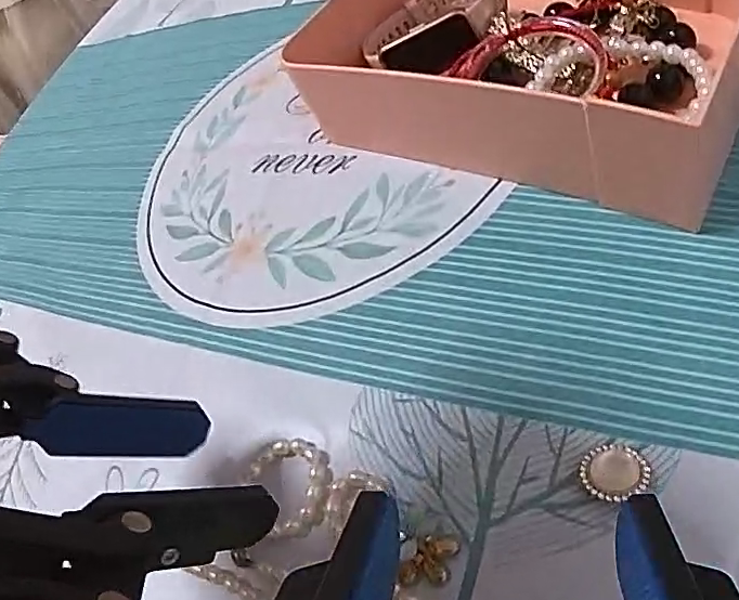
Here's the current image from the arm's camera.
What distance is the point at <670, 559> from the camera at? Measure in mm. 87 mm
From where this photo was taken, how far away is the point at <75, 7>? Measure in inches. 51.6 in
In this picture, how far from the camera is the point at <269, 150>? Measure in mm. 309 mm
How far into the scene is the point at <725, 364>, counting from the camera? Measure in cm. 17.4 cm
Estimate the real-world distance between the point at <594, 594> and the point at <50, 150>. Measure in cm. 42.9 cm
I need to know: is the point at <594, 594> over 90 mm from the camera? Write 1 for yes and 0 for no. 1
